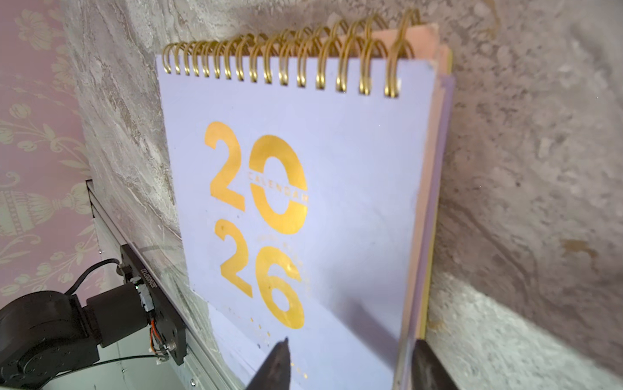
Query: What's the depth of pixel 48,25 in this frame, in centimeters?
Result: 51.0 centimeters
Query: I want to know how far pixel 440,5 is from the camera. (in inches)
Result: 3.7 inches
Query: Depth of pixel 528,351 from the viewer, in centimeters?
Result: 9.6 centimeters
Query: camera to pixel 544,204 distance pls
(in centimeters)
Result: 8.3 centimeters
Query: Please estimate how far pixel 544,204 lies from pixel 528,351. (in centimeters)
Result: 5.1 centimeters
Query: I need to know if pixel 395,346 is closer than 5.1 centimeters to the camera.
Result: No
